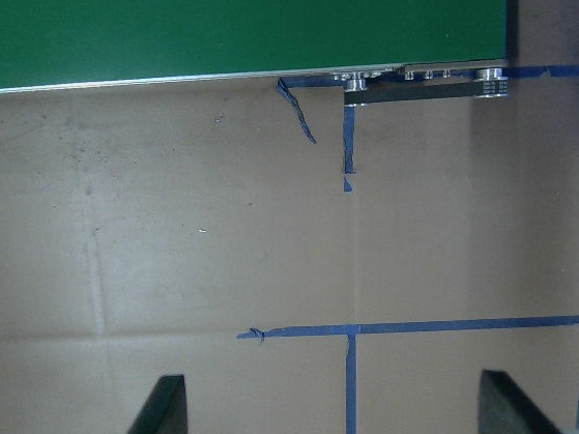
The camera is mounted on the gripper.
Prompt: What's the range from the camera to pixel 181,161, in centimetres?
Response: 44.7 centimetres.

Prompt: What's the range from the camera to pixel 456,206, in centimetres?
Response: 45.5 centimetres.

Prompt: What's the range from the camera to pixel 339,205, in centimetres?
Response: 45.5 centimetres.

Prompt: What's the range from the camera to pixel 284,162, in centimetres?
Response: 44.7 centimetres.

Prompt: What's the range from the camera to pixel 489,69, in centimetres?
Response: 36.0 centimetres.

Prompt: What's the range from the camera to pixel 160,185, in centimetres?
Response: 45.2 centimetres.

